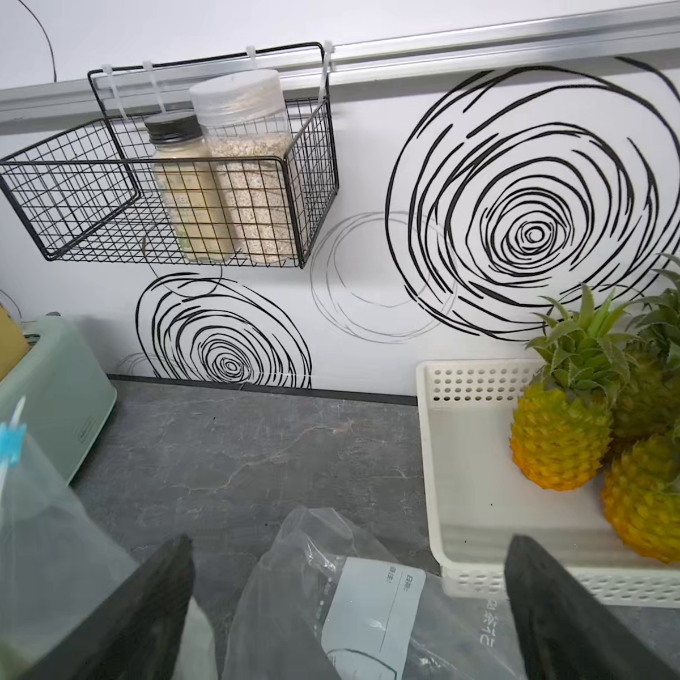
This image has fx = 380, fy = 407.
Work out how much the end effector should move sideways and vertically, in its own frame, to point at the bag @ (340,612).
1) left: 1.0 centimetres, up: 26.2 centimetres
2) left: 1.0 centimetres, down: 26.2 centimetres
2) left: 1.0 centimetres, down: 26.2 centimetres
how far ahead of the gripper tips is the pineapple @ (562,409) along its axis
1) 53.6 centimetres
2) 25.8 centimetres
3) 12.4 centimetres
2) 25.8 centimetres
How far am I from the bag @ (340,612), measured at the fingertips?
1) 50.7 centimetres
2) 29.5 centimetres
2) 29.5 centimetres
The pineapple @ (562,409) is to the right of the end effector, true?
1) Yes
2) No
1) Yes
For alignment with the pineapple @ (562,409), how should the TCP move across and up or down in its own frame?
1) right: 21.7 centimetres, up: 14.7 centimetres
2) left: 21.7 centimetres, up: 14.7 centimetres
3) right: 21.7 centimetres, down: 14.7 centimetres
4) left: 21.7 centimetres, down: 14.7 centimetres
3) right: 21.7 centimetres, down: 14.7 centimetres
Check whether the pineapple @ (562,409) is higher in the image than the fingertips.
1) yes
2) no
1) yes
